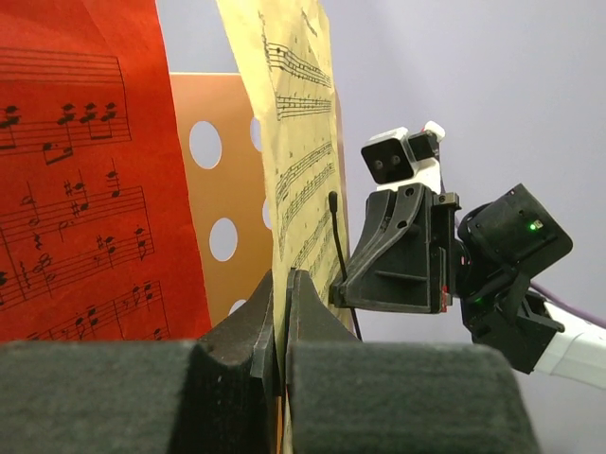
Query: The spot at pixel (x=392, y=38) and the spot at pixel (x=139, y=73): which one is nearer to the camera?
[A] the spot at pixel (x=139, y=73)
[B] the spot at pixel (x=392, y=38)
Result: [A]
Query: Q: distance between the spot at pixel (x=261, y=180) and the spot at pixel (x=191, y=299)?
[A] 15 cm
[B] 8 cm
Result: [B]
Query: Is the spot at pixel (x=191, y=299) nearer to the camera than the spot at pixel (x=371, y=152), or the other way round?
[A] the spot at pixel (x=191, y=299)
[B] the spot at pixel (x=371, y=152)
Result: [A]
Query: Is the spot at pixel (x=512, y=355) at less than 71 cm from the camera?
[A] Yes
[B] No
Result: [A]
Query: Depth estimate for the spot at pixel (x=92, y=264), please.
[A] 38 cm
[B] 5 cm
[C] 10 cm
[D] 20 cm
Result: [C]
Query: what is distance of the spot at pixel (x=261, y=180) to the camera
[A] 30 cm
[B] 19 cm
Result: [B]
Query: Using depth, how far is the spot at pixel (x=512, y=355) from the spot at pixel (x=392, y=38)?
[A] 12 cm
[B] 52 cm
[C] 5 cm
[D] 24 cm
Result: [B]
